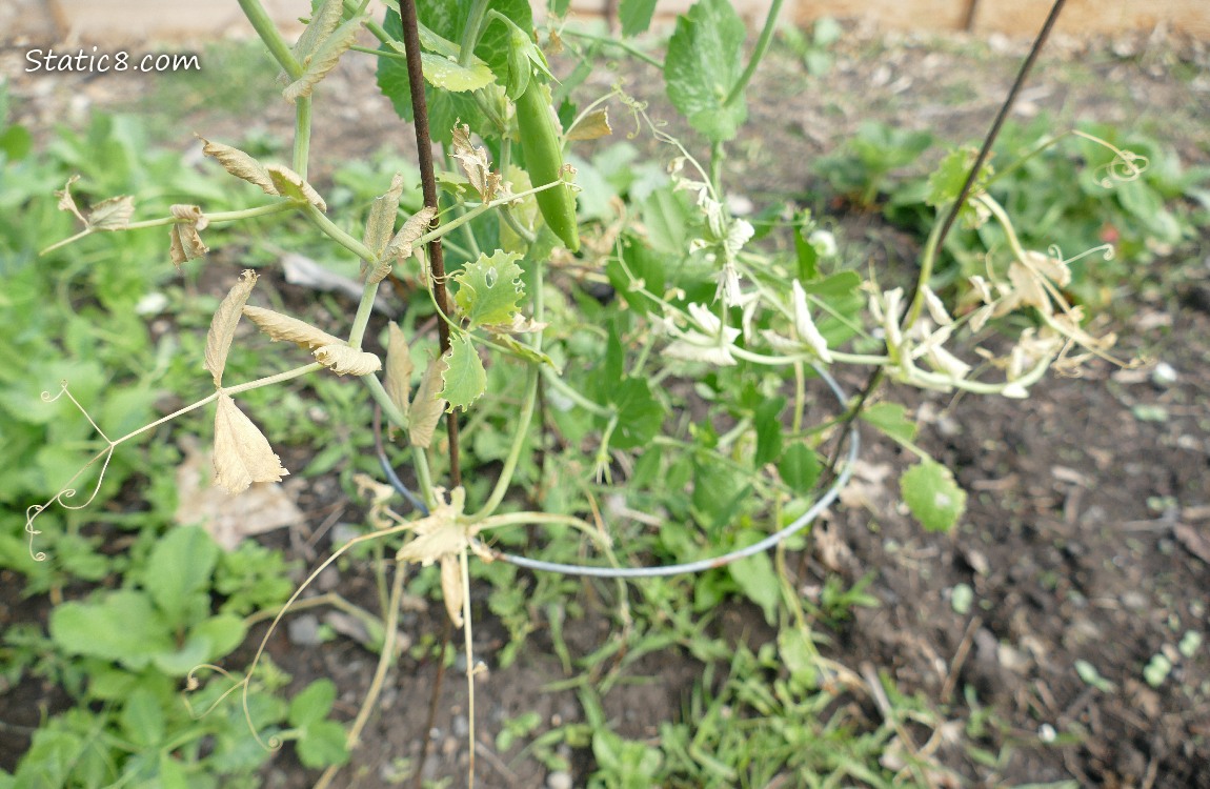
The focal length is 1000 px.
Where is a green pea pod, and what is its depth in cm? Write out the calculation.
Position in the image: (546, 163)
Edge pixels: (529, 81), (570, 249)
Size in the image = √((570 − 529)² + (249 − 81)²) = 173 px
True size ≈ 7.3 cm
Distance from the camera = focal length × true size / size in the image = 1000 × 7.3 / 173 = 42.2 cm
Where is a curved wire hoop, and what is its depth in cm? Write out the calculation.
Position in the image: (687, 565)
Edge pixels: (408, 500), (847, 482)
Size in the image = √((847 − 408)² + (500 − 482)²) = 439 px
True size ≈ 26.1 cm
Distance from the camera = focal length × true size / size in the image = 1000 × 26.1 / 439 = 59.5 cm
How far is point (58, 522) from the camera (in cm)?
80.1
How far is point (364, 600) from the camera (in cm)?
78.1
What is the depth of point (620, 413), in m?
0.579
